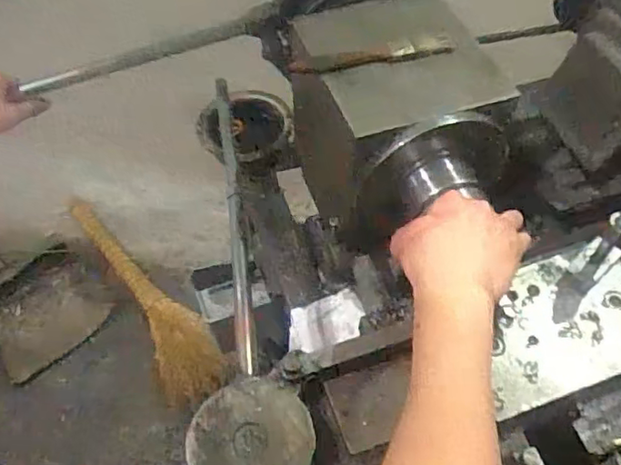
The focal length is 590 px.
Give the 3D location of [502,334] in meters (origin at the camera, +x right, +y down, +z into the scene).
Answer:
(0.160, 0.085, 0.495)

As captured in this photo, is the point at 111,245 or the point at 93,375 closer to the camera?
the point at 93,375

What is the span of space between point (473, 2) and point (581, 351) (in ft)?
1.89

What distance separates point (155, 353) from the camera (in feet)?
4.89

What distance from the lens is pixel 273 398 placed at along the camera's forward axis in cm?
49.8

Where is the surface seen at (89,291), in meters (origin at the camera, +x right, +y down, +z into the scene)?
(-0.594, 0.160, 1.599)

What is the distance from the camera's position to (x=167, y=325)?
1520 mm

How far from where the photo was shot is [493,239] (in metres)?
0.45

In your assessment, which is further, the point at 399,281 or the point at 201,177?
the point at 201,177

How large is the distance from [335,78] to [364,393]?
0.28 meters

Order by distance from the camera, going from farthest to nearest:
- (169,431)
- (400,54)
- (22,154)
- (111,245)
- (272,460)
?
1. (22,154)
2. (111,245)
3. (169,431)
4. (400,54)
5. (272,460)

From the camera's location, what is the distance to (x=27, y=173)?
5.980 feet

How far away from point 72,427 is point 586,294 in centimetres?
127.0

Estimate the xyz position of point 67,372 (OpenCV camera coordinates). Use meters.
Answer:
(-0.605, 0.350, 1.480)

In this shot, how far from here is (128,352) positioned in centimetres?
150.2

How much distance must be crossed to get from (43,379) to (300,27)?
4.055 ft

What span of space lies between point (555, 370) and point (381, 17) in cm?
36.4

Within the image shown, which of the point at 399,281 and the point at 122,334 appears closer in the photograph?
the point at 399,281

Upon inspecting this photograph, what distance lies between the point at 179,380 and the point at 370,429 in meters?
1.04

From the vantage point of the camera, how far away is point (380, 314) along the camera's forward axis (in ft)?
1.88

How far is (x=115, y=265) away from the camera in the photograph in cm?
163.0

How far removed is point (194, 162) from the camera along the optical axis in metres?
1.88

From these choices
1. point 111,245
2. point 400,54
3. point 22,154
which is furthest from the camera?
point 22,154
